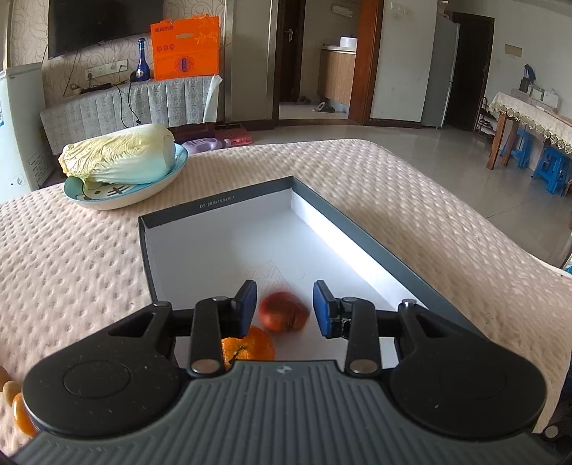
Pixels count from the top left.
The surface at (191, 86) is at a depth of 136.5 cm.
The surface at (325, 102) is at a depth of 315.2 cm.
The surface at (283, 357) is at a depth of 16.9 cm.
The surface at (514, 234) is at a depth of 124.0 cm.
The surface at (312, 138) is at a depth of 207.5 cm.
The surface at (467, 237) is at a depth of 29.3 cm.
